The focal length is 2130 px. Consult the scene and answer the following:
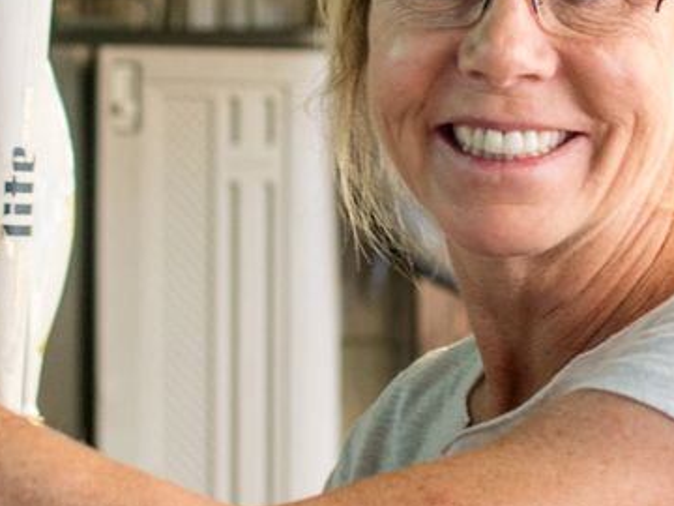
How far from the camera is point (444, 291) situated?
4.95m

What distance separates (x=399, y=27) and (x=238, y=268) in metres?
3.24

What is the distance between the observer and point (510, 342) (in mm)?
1352

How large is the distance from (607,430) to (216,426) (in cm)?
346

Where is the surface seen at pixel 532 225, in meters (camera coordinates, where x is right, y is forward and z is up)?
(0.11, 1.24, 0.02)

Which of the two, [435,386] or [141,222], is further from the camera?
[141,222]

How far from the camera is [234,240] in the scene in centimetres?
448

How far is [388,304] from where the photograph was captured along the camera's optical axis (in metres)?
5.05

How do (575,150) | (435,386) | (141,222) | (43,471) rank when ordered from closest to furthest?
(43,471) → (575,150) → (435,386) → (141,222)

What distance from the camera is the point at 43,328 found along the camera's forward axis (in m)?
1.13

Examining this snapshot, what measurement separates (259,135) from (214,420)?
618mm

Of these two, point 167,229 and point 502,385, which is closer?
point 502,385

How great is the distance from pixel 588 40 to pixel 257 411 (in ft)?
10.8

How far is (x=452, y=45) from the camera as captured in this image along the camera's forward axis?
1.24 meters

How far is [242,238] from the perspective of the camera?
4484 mm

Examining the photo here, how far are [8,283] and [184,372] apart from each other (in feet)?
11.0

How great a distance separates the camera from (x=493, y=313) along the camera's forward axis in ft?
4.41

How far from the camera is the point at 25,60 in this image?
1096 millimetres

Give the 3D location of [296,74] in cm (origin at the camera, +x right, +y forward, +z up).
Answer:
(-9, 465, 39)

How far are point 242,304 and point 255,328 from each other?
0.06 metres

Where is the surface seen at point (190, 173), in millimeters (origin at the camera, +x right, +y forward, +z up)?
(-310, 4487, 168)

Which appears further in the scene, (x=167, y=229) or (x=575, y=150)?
(x=167, y=229)

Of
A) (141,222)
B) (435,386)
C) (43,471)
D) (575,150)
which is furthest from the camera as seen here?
(141,222)
